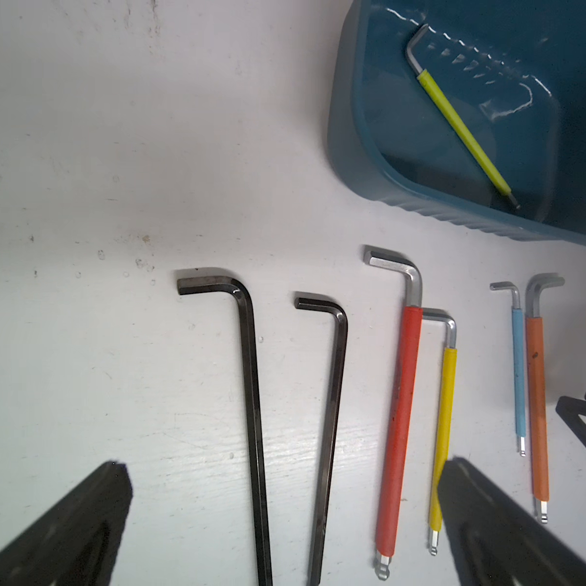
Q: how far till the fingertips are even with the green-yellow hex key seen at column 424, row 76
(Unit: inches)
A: ~9.2 in
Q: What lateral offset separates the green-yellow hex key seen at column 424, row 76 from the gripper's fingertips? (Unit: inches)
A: right 4.2 in
